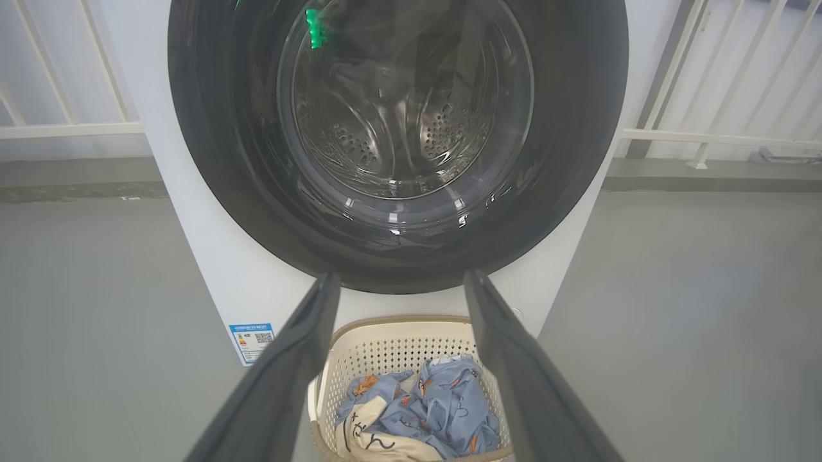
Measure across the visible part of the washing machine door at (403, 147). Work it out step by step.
Real size ≈ 46.6 cm
Edges: (187, 147), (607, 147)
Apparent size = 607 - 187 = 420 px
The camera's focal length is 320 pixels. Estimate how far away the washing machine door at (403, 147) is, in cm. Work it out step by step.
Depth = focal length · real size / apparent size = 320 · 46.6 / 420 = 35.5 cm
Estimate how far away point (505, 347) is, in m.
0.081
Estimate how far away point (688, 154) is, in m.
1.422
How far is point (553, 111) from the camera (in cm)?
36.3
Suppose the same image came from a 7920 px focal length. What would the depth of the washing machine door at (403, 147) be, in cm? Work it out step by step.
Depth = focal length · real size / apparent size = 7920 · 46.6 / 420 = 878.7 cm
